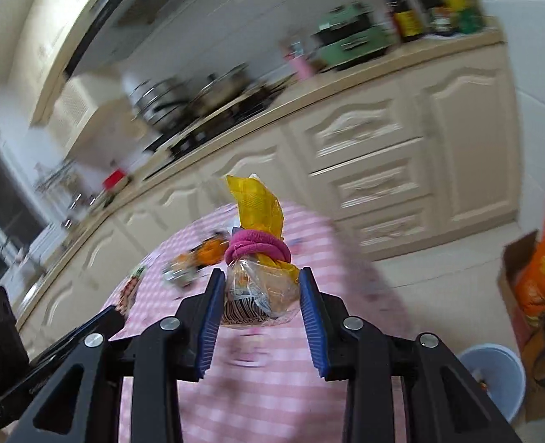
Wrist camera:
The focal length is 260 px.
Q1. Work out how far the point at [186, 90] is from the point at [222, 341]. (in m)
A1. About 1.280m

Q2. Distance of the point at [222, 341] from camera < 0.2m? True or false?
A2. False

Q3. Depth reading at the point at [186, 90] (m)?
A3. About 1.172m

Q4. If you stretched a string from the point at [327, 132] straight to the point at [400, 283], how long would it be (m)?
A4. About 0.675m

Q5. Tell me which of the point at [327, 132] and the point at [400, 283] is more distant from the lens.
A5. The point at [400, 283]

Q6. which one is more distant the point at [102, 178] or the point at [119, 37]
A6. The point at [102, 178]

